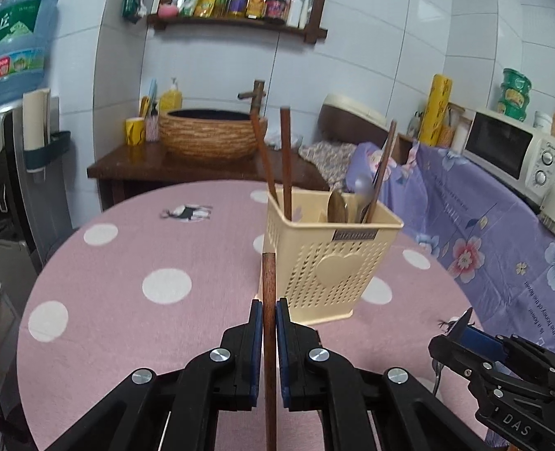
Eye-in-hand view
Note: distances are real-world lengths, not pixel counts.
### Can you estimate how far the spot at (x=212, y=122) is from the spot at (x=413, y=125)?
101.7 cm

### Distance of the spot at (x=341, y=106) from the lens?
88.9 cm

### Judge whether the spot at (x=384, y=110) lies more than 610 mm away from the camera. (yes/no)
yes

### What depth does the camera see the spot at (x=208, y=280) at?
34.8 cm

